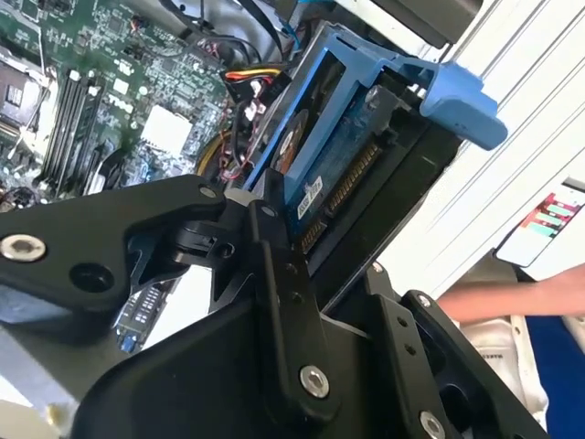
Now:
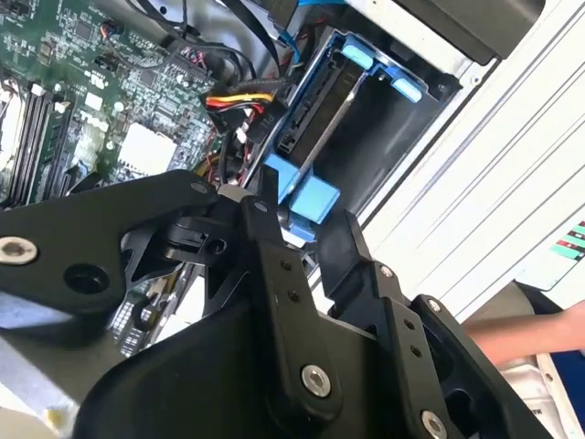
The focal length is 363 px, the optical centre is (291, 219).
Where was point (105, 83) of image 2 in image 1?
[131, 70]
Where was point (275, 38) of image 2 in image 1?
[279, 30]
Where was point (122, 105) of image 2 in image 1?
[145, 89]
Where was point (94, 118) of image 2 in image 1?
[121, 101]
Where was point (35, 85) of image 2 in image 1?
[72, 71]
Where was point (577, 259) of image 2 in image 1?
[552, 236]
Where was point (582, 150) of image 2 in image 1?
[545, 130]
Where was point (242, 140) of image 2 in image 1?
[250, 118]
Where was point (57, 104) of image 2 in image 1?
[90, 88]
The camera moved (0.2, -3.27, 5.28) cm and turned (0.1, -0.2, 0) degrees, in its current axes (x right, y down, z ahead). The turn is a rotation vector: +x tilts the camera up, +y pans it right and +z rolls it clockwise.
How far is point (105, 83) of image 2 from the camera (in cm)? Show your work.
Match in image 1: (131, 70)
Lens distortion: small
Corrected for the turn = (131, 70) rotated by (-0.1, 0.2, 0) degrees = (133, 71)
Parallax in x = 133 - 105 = 28 px
Pixels from centre = 133 - 291 = -158 px
Depth = (focal length × move right - pixels from centre × move ahead) / parallax = (363 × 0.2 - (-158) × 5.28) / 28 = (72.6 - (-834.24)) / 28 = 906.84 / 28 = 32.4 cm
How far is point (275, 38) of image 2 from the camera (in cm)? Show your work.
Match in image 1: (279, 30)
Lens distortion: small
Corrected for the turn = (279, 30) rotated by (-0.1, 0.2, 0) degrees = (280, 31)
Parallax in y = 31 - 38 = -7 px, too small to triangulate
Estimated depth ≈ 22.3 cm
